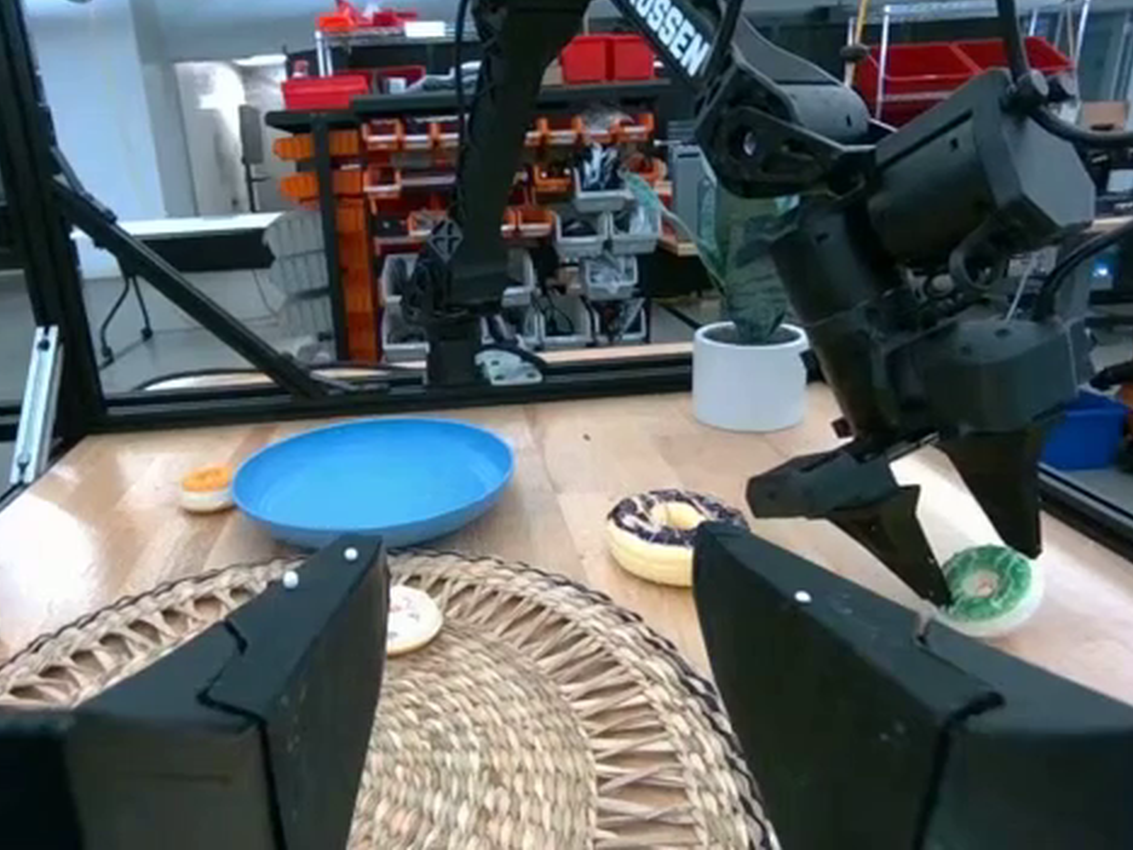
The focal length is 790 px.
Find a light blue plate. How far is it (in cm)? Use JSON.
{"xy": [398, 478], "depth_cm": 59.3}
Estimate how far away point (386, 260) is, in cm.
246.4
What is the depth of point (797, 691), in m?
0.080
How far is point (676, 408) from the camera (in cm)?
72.8
